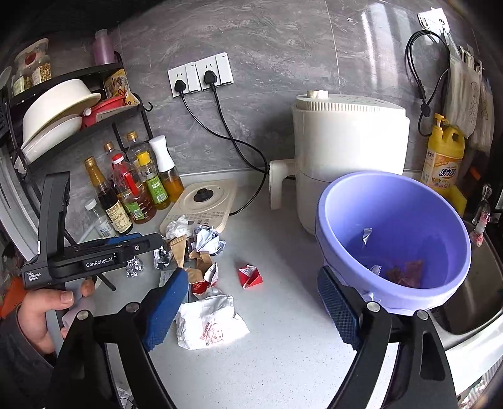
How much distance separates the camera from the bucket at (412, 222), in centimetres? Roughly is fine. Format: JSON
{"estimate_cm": 21}
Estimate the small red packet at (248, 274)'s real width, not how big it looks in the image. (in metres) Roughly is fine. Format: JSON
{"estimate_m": 0.04}
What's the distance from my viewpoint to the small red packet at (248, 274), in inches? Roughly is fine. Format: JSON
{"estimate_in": 13}
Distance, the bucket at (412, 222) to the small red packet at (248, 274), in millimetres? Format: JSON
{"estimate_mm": 283}
